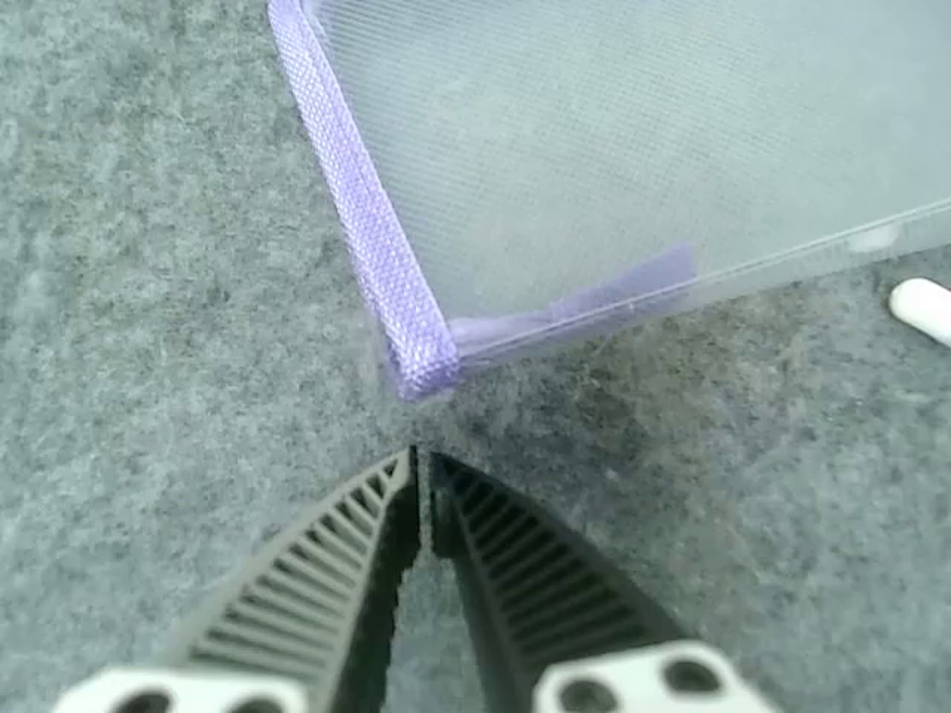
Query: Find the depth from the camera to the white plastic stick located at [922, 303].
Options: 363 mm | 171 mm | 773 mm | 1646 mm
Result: 171 mm
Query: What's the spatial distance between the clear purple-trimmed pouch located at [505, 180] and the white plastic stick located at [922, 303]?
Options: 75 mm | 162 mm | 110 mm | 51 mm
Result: 110 mm
